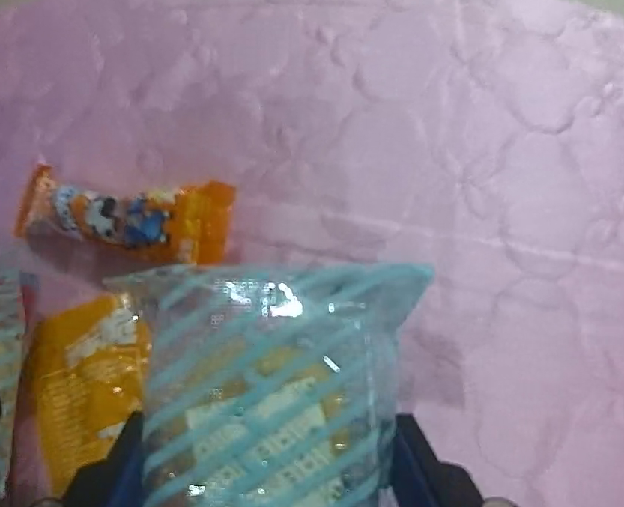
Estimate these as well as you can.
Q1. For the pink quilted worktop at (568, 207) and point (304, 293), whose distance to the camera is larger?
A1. The pink quilted worktop at (568, 207)

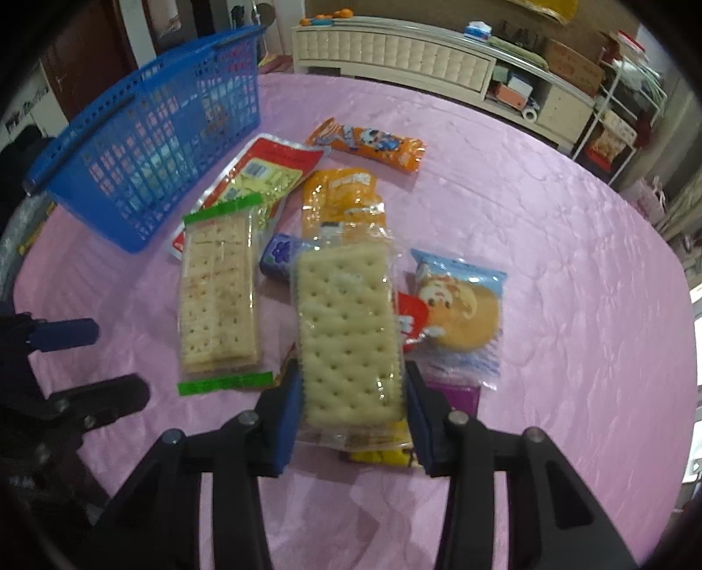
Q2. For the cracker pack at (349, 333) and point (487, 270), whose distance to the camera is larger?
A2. Point (487, 270)

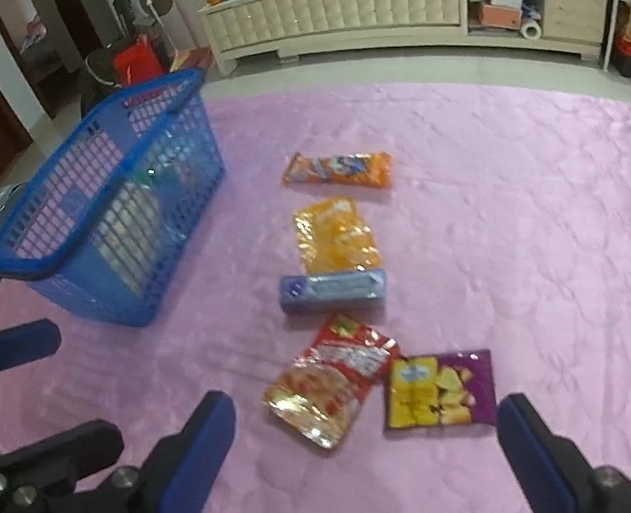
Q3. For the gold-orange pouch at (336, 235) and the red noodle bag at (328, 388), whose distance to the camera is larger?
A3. The gold-orange pouch

